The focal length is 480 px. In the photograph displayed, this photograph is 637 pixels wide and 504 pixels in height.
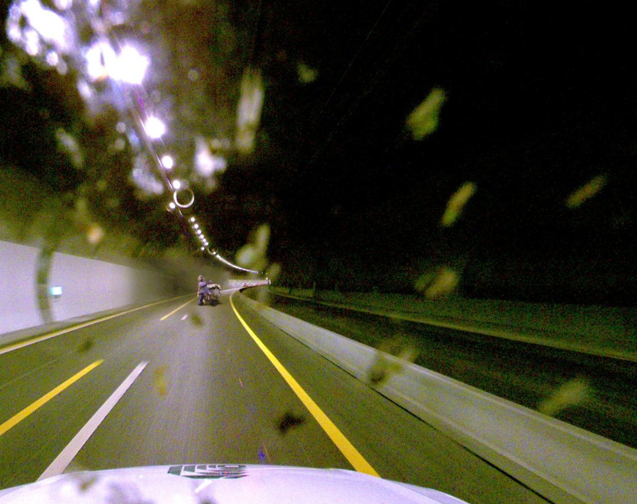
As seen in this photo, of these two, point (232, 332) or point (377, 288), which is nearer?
point (232, 332)

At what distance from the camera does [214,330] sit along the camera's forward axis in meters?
15.3

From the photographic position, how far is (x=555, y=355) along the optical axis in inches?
431

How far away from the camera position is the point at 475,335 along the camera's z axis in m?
14.5

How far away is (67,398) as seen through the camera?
5.70m

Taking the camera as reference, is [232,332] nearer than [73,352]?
No

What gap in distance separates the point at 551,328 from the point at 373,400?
34.7 feet

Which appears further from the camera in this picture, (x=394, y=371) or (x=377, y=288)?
(x=377, y=288)

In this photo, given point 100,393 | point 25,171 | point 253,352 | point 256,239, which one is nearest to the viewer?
point 100,393

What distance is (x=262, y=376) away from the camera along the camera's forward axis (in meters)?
7.67

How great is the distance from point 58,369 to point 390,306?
70.3ft

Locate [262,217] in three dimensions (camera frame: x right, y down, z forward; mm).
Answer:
(-5697, -3271, 46165)

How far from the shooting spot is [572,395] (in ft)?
23.6

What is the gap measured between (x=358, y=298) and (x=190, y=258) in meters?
44.1

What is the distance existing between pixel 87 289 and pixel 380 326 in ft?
52.8

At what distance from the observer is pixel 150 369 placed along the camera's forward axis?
795 cm

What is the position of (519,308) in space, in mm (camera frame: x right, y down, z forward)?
(6014, 1823, 17074)

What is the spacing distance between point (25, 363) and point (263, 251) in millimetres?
70980

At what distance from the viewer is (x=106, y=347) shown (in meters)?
10.7

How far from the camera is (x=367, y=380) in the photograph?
7.51 m

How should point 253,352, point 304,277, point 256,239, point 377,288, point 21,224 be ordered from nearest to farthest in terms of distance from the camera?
point 253,352 < point 21,224 < point 377,288 < point 304,277 < point 256,239

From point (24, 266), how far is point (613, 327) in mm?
17690

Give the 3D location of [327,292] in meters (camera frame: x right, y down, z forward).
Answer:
(0.38, 3.53, 43.59)
